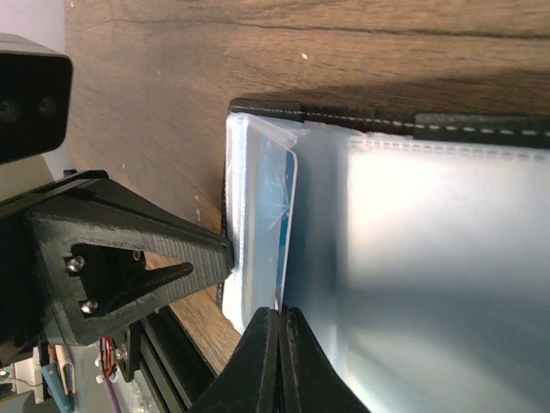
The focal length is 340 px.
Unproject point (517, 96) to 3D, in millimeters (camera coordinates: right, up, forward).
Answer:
(52, 23, 71)

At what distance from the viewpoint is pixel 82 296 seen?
0.466 ft

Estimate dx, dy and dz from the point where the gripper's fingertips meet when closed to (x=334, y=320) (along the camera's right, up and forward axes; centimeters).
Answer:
(2.0, -0.5, 2.0)

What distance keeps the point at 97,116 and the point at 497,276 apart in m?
0.379

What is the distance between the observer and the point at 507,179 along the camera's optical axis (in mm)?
71

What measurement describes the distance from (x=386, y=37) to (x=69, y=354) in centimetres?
78.8

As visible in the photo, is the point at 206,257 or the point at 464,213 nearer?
the point at 464,213

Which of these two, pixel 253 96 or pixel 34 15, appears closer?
pixel 253 96

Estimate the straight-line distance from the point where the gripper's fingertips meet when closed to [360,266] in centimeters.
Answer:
3.1

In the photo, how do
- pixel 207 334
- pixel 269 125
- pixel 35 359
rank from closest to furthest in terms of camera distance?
1. pixel 269 125
2. pixel 207 334
3. pixel 35 359

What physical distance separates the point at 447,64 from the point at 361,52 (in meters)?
0.027

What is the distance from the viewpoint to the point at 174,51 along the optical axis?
19.8 centimetres

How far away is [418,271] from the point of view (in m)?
0.090

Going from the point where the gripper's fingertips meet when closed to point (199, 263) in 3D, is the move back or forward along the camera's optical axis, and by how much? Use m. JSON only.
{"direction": "forward", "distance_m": 0.047}

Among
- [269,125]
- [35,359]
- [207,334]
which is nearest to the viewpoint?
[269,125]

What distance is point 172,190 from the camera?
217 mm

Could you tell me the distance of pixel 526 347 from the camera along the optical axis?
0.072 m

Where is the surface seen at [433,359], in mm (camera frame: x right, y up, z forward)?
(43, -41, 89)

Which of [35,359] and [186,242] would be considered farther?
[35,359]

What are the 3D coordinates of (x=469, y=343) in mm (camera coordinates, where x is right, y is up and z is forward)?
(48, -33, 81)

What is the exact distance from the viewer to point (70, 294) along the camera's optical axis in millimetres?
140

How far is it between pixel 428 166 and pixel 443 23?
3.5 cm

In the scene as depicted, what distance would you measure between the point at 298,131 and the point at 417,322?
0.068 metres

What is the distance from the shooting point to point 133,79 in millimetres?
255

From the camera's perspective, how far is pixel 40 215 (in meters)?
0.128

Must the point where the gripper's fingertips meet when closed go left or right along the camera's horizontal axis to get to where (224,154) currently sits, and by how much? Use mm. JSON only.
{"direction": "left", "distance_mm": 25}
